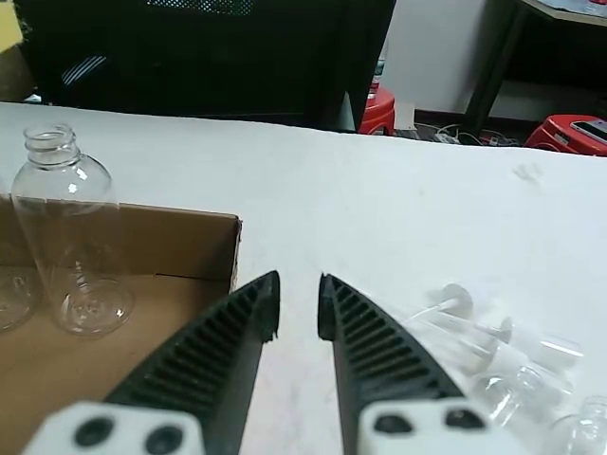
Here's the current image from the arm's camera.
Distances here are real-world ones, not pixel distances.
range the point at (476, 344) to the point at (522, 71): 1701 millimetres
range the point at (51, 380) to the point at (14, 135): 318 millimetres
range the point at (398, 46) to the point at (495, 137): 537 millimetres
